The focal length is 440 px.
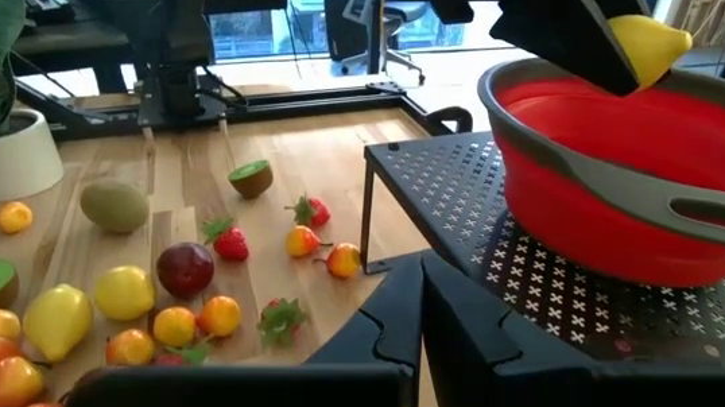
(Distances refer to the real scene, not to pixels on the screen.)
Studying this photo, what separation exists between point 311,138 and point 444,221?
17.29 inches

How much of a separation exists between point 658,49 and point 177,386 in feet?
0.87

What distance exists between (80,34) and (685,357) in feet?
3.46

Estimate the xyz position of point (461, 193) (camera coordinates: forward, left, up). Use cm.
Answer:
(30.4, -7.0, 0.7)

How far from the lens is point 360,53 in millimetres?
3418

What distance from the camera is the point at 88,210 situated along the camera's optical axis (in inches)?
17.99

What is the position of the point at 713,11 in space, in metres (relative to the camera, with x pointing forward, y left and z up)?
(4.060, -3.455, 1.893)

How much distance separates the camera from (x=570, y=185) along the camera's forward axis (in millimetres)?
199

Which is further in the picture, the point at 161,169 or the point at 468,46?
the point at 468,46

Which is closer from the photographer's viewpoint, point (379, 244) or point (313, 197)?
point (379, 244)

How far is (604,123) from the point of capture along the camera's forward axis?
31.7cm

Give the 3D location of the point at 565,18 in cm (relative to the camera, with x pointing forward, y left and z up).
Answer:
(22.1, -10.6, 9.7)

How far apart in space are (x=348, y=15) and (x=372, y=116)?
9.002 feet

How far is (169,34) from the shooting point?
0.59 meters

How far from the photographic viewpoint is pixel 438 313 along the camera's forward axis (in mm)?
82

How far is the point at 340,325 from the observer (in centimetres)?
37.6

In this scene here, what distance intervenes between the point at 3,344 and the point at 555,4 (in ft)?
1.39

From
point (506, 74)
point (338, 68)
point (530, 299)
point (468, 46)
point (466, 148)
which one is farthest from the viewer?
point (468, 46)

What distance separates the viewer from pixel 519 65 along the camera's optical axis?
0.30 meters

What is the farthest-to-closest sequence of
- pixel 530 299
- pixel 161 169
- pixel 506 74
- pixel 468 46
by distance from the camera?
pixel 468 46, pixel 161 169, pixel 506 74, pixel 530 299

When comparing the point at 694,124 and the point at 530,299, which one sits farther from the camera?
the point at 694,124

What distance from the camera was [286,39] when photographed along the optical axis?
3.64m

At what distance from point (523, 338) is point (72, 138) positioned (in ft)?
2.42
